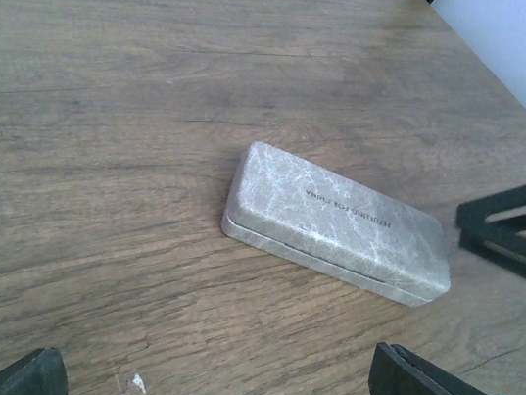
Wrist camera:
In this image, is the grey case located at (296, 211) less than 30 cm from the tips of the fingers? Reply YES or NO.

YES

